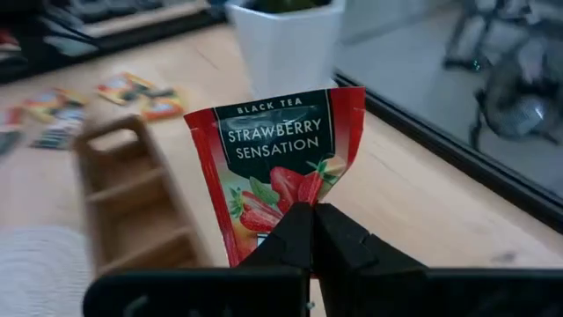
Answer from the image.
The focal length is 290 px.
The red strawberry tea sachet seen at [277, 151] to the spot at [221, 66], how far?
About 0.439 m
Guess how far the red strawberry tea sachet seen at [277, 151] is from the lens.
About 0.115 m
Find the distance between the spot at [405, 180] and the camera.
About 0.318 m
Estimate the distance from the camera to the spot at [410, 12].
About 2.124 m
Does the spot at [277, 40] fall at a range of less than 0.2 m from the camera? (yes/no)
No
depth of the spot at [221, 66]
About 0.508 m
